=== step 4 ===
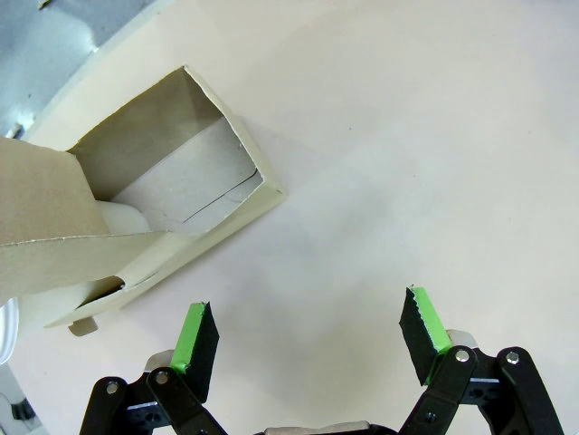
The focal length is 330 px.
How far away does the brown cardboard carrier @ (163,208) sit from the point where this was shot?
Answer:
Roughly 26.0 centimetres.
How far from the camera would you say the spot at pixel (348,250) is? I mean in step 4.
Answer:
Somewhere near 23.7 centimetres.
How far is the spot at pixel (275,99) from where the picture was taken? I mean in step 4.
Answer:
Depth: 25.1 centimetres.
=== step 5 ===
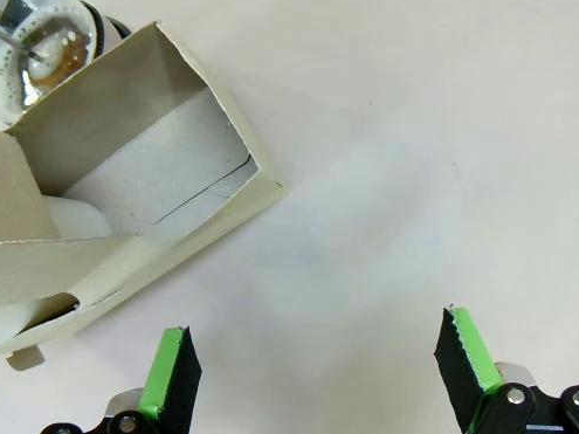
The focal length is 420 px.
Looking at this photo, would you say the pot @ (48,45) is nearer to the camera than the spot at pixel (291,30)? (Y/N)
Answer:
Y.
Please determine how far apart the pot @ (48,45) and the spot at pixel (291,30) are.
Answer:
14.8 centimetres
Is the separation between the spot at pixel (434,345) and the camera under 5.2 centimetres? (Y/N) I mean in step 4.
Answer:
N.
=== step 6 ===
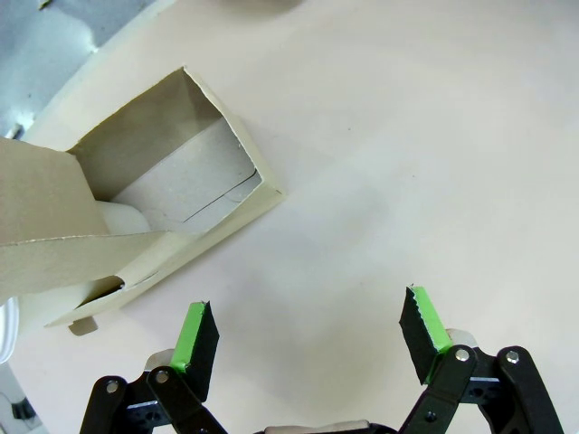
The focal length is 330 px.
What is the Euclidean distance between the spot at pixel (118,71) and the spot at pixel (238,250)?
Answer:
Somewhere around 22.2 centimetres.
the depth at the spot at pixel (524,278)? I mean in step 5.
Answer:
Roughly 22.1 centimetres from the viewpoint.
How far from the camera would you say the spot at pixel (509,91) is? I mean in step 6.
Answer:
About 22.2 centimetres from the camera.
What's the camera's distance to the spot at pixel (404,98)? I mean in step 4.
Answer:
Roughly 23.7 centimetres from the viewpoint.
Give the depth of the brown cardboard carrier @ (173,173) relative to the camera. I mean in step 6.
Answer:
Approximately 26.1 centimetres.
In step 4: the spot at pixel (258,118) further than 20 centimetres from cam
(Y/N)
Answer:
Y.
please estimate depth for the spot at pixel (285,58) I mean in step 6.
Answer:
Looks like 25.2 centimetres.
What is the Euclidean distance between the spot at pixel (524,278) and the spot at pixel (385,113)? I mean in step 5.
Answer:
Best guess: 12.8 centimetres.
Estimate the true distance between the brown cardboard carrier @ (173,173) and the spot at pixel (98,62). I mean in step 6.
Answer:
Roughly 17.0 centimetres in a straight line.
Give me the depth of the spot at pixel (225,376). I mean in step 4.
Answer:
Maybe 24.6 centimetres.
